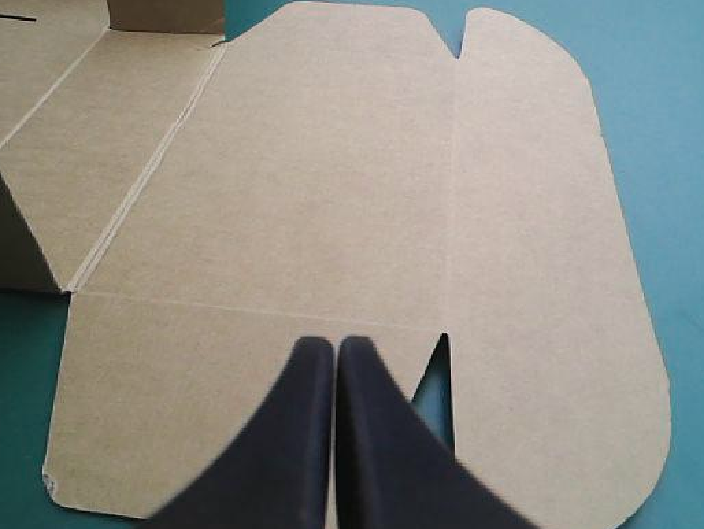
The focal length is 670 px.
- the brown box at x=343, y=171 offset from gripper (L/R): Right: 0.8 centimetres.
- the brown box at x=343, y=171 camera depth: 41.9 centimetres.
